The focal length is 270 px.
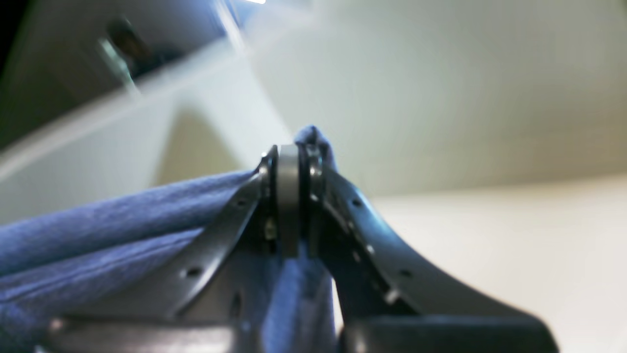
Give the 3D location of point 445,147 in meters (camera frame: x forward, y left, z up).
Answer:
(0.481, -0.238, 0.052)

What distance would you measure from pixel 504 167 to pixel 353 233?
20.16 inches

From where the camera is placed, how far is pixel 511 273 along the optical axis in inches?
14.62

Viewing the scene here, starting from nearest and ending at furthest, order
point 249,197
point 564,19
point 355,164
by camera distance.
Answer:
point 249,197, point 564,19, point 355,164

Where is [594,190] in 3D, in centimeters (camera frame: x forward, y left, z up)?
(40.6, -43.3, -2.1)

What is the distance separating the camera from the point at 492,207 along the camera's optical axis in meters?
0.461

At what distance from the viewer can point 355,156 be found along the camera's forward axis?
0.534 metres

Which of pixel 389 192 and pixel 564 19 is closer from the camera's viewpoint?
pixel 564 19

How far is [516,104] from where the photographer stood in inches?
16.78

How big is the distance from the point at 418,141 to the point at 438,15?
0.199m

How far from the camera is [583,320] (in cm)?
29.9

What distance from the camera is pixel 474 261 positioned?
0.406 m

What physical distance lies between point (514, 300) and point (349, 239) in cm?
39.6

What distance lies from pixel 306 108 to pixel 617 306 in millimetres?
502

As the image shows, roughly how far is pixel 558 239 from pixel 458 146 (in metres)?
0.196

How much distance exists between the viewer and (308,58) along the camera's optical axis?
474mm

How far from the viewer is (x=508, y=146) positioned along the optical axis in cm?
45.4

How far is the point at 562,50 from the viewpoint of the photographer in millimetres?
379

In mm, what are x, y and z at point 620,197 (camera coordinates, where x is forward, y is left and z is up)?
(382, -448, -30)

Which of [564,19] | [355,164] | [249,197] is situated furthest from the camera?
[355,164]

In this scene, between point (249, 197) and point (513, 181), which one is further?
point (513, 181)

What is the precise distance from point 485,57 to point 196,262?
495 millimetres

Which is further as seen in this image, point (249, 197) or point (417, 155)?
point (417, 155)
